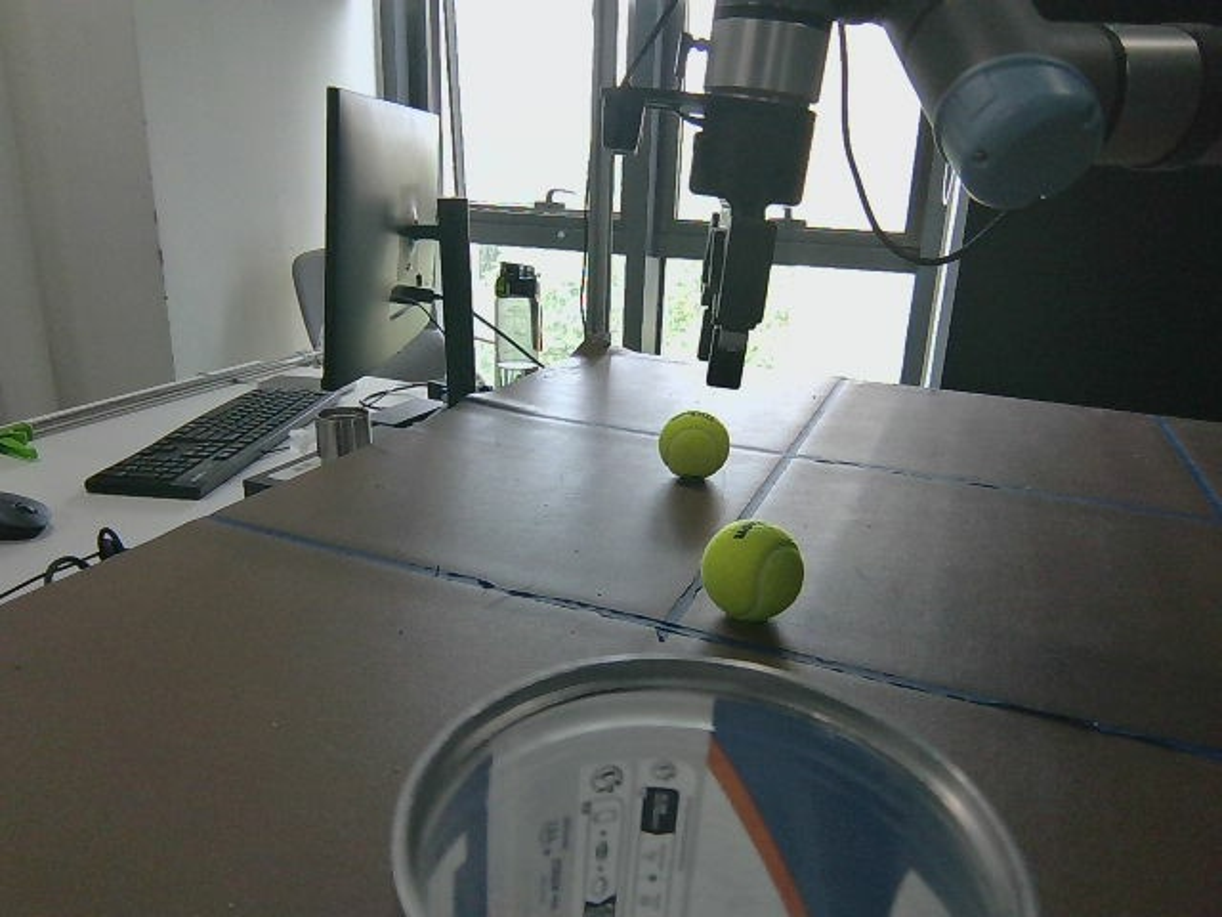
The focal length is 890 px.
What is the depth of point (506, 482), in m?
0.832
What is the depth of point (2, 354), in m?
2.237
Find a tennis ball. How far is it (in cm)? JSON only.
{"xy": [753, 572], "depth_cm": 56.6}
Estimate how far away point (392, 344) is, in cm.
116.8
